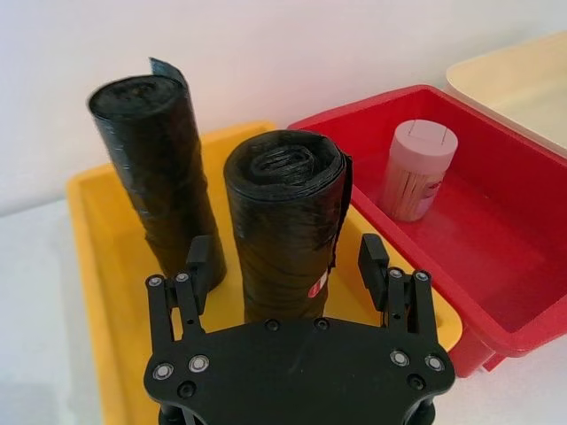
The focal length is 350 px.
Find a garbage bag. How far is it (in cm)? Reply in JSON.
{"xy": [283, 222], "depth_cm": 12.6}
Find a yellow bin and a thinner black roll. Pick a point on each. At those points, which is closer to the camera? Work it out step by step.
Yellow bin: at (98, 257), depth ≈ 23.9 cm
Thinner black roll: at (151, 169), depth ≈ 18.1 cm
Comparison: 18.1 < 23.9
Closer to the camera: thinner black roll
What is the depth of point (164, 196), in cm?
19.6
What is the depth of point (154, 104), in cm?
16.8
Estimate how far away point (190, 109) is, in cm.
18.6
